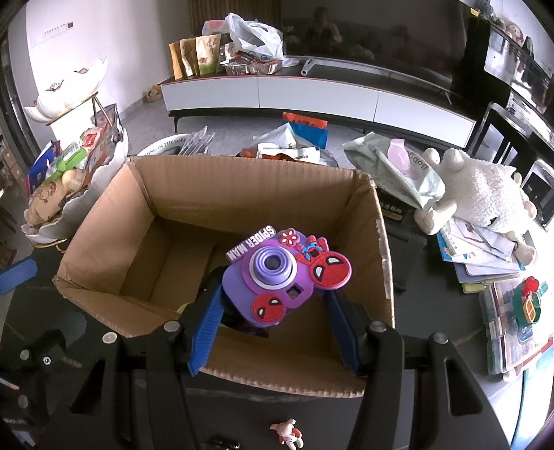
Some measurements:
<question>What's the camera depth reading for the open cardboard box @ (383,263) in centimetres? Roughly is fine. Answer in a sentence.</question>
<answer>The camera is 11cm from the open cardboard box @ (383,263).</answer>
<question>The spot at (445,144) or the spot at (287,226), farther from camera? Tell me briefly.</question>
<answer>The spot at (445,144), by depth.</answer>
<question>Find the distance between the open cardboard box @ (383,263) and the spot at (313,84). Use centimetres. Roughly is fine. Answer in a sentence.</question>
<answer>The distance is about 114cm.</answer>
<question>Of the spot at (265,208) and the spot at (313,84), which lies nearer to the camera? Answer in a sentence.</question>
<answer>That's the spot at (265,208).</answer>
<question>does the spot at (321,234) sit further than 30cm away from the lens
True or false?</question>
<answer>False</answer>
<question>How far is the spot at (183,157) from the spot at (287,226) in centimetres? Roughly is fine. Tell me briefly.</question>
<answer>11cm</answer>
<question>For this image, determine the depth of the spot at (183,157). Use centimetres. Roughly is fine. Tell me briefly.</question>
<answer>18cm.</answer>
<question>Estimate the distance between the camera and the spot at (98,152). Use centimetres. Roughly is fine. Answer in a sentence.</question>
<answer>I'd say 26cm.</answer>
